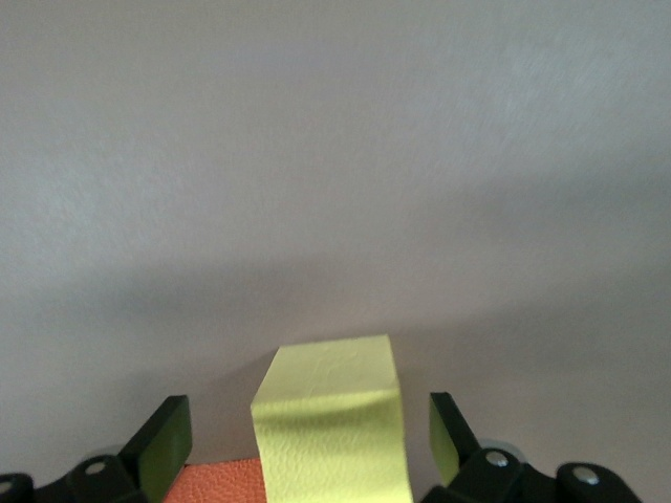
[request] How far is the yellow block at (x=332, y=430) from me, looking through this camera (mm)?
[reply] Around 157 millimetres
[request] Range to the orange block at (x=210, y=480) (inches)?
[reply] Around 8.8 inches
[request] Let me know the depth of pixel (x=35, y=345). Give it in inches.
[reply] Around 9.1 inches
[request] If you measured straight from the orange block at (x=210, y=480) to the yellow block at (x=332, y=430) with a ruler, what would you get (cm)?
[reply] Around 11.1 centimetres
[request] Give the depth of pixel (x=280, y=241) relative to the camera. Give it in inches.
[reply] Around 8.4 inches
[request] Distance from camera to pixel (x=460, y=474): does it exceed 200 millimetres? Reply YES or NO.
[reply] NO
